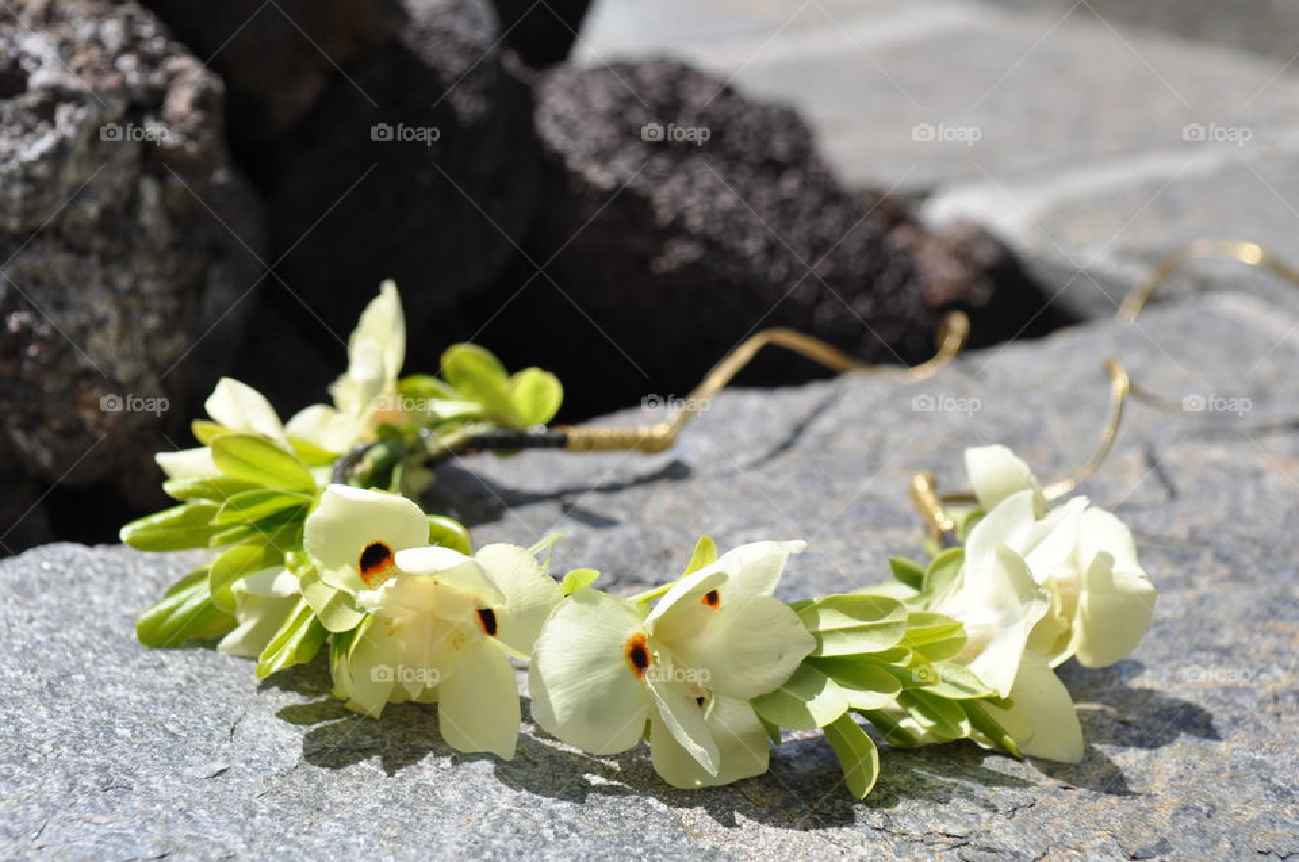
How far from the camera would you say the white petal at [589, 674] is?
29.8 centimetres
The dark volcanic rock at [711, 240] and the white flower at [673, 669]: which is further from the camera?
the dark volcanic rock
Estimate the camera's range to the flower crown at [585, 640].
29.9 centimetres
